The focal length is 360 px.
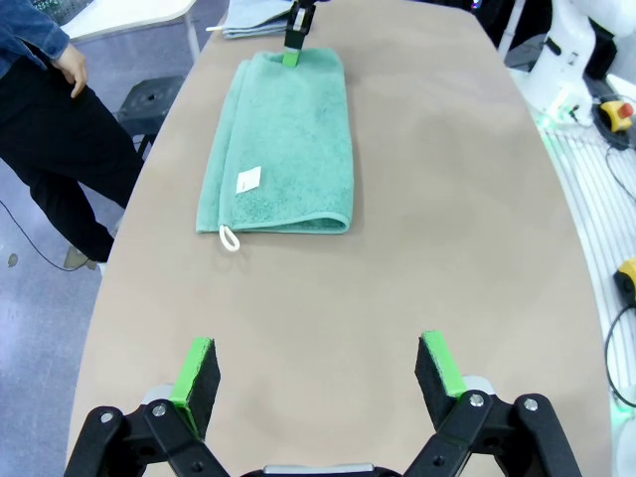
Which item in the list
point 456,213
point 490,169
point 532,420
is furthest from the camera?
point 490,169

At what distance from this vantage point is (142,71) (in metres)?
2.052

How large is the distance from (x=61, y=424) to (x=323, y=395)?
4.410 feet

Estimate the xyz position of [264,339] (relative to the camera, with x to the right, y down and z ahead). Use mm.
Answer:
(-51, 92, 338)

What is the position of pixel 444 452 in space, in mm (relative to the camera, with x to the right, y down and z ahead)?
(30, 50, 73)

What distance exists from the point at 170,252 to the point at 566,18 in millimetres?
875

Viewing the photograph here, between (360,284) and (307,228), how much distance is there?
0.283 ft

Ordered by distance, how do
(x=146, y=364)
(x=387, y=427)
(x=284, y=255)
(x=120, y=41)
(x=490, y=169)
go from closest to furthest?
(x=387, y=427), (x=146, y=364), (x=284, y=255), (x=490, y=169), (x=120, y=41)

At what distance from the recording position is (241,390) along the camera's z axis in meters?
0.313

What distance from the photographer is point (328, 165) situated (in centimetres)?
42.7

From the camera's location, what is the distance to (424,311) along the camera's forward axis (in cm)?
35.1

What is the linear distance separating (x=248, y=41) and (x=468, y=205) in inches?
19.91

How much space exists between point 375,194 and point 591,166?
2.079 ft

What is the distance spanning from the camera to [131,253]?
0.383 metres

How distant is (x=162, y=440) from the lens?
7.6cm

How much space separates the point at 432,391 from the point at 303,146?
379 millimetres

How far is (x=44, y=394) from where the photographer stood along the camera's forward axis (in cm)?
106.5

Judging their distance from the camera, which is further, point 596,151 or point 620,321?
point 596,151

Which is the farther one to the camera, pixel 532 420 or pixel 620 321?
pixel 620 321

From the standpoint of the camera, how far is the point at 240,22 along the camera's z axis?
0.622 metres

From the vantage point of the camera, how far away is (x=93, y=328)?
337 mm

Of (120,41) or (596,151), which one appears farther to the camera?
(120,41)

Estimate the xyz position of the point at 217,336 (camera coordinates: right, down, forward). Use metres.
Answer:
(-0.099, 0.090, 0.338)
